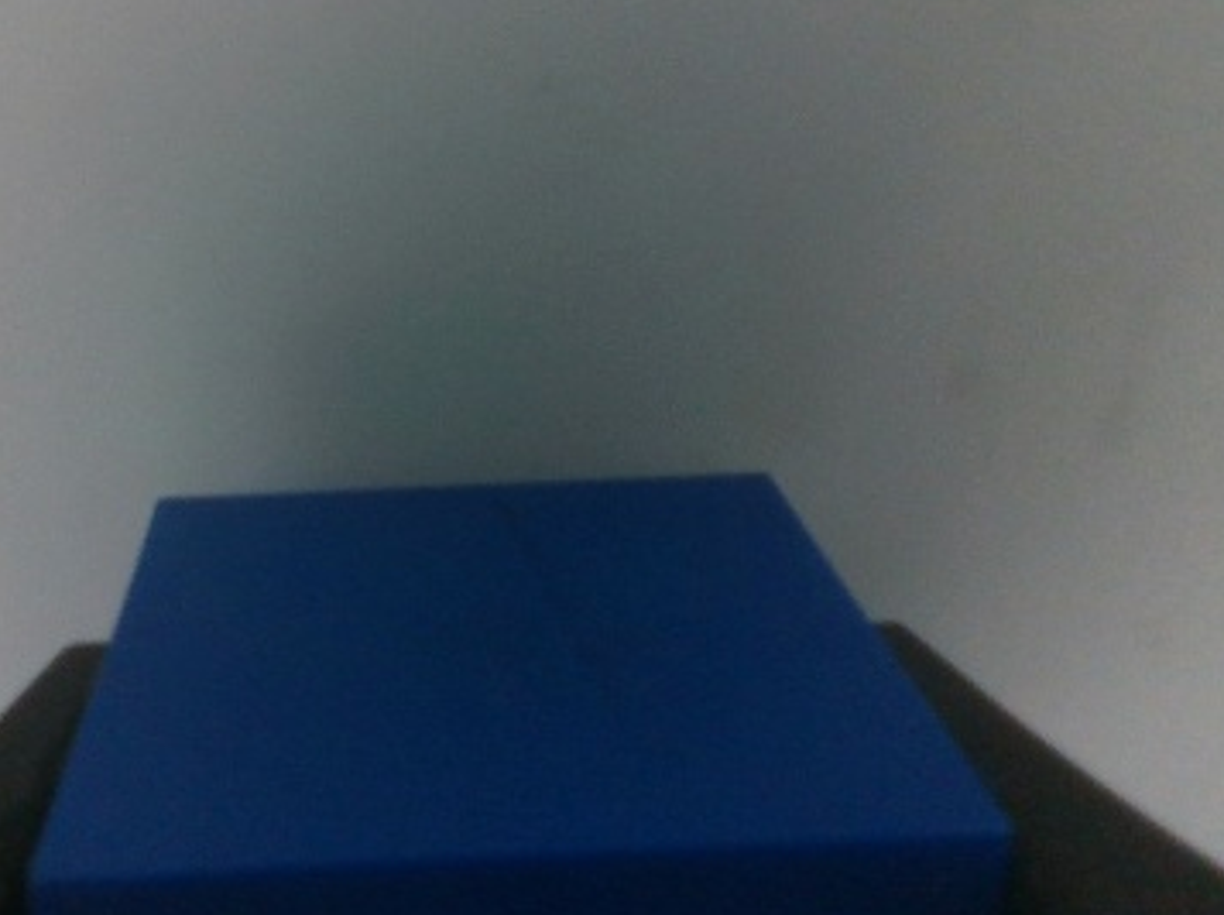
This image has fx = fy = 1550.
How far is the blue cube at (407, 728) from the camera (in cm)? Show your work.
Real size ~ 5.5 cm
Endpoints: (79, 730), (936, 726)
Size in pixels = sqrt((936 - 79)**2 + (730 - 726)**2) = 857 px
Depth = focal length * real size / size in pixels = 1550 * 5.5 / 857 = 9.9 cm
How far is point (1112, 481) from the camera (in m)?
0.151
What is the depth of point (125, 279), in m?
0.138
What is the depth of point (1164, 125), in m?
0.141
